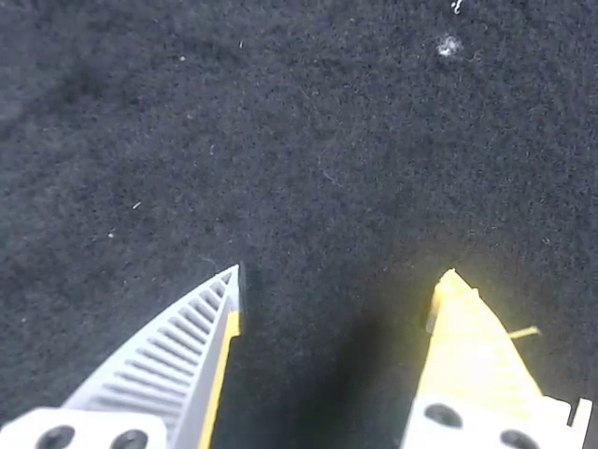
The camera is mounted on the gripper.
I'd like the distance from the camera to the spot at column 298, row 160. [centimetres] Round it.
15
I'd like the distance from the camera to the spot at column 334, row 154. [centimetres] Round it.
15
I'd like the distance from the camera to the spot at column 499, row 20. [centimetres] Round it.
17
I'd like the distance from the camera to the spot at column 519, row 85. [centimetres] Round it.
17
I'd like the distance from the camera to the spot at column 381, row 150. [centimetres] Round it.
16
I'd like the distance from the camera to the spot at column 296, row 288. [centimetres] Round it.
15
